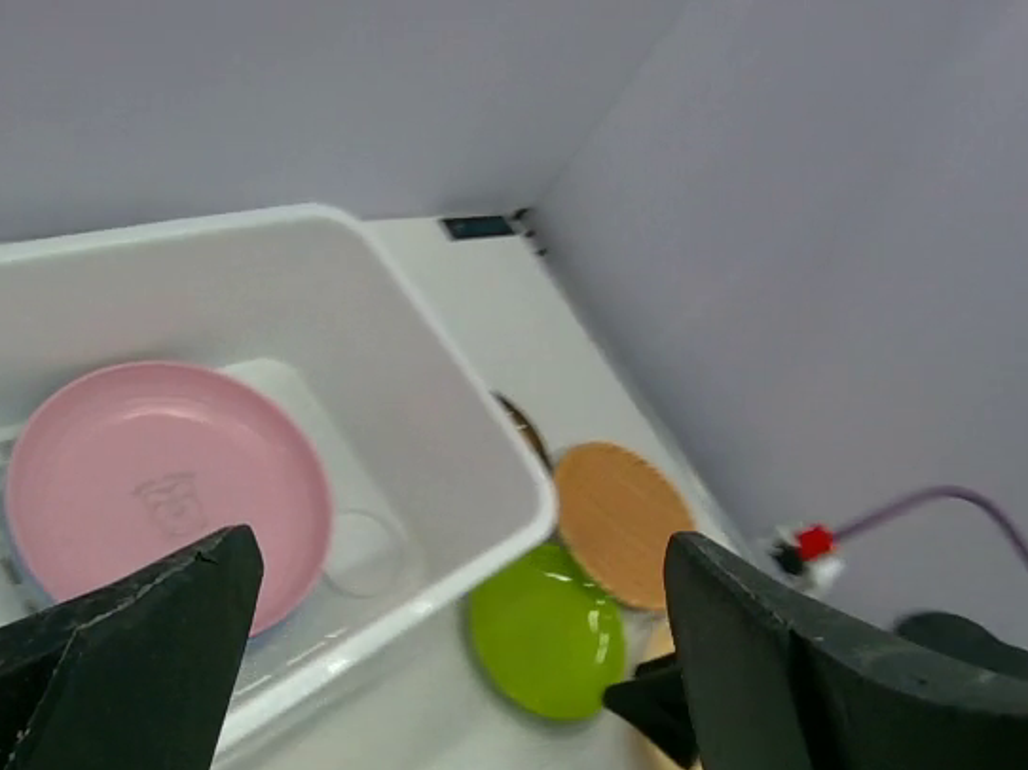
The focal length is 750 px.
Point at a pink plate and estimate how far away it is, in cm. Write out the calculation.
Pixel: (146, 456)
Endpoints: (9, 462), (330, 519)
Size in pixels = √((330 − 9)² + (519 − 462)²) = 326 px
Physical size ≈ 19.6 cm
Distance from the camera = focal length × physical size ÷ size in pixels = 750 × 19.6 ÷ 326 = 45.1 cm
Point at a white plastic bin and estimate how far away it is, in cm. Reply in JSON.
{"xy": [281, 298], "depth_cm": 54.1}
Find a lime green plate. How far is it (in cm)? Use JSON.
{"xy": [547, 634], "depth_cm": 62.6}
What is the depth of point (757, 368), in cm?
79.7
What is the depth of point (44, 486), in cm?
43.4
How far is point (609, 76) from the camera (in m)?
0.781
